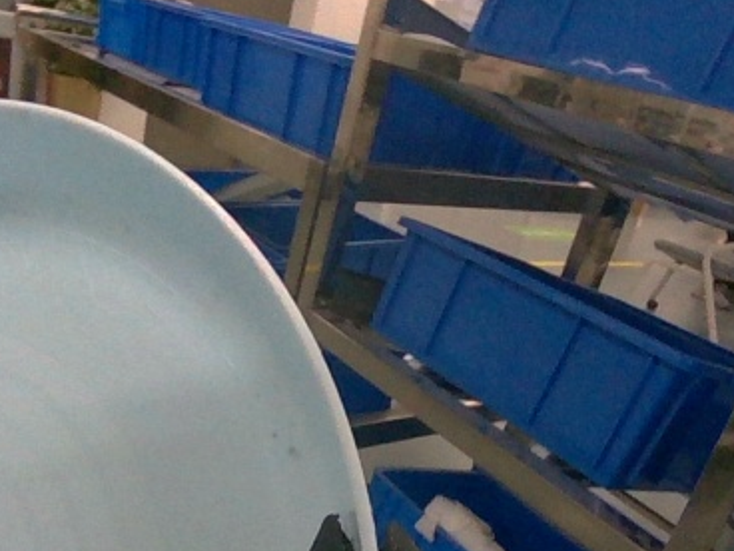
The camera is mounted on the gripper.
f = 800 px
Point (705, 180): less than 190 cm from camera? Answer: yes
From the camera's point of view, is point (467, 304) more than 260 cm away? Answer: no
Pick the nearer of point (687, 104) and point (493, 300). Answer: point (687, 104)
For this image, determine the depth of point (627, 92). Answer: about 84.1 cm
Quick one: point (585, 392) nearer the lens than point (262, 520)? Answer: no
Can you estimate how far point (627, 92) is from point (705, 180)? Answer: about 22.3 cm
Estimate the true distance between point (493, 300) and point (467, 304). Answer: about 4.2 cm
